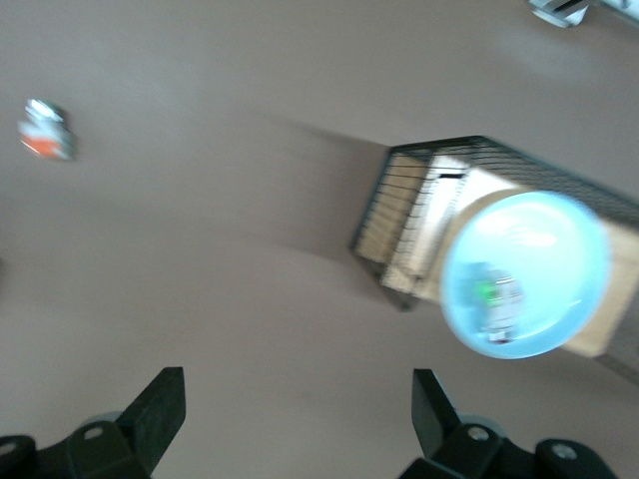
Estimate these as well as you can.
Operator here: in the gripper camera, should I jog up or down to aim at the plate at <545, 250>? -> up
In a straight line, how far is the button at <496, 304> from the fingertips, in cm? Digits only. -> 30.3
Is the plate at <545, 250> leftward or rightward of the gripper? -> right
Is the gripper going to be short of the plate at <545, 250> even after moving 49 cm in the direction it points? Yes or no? -> No
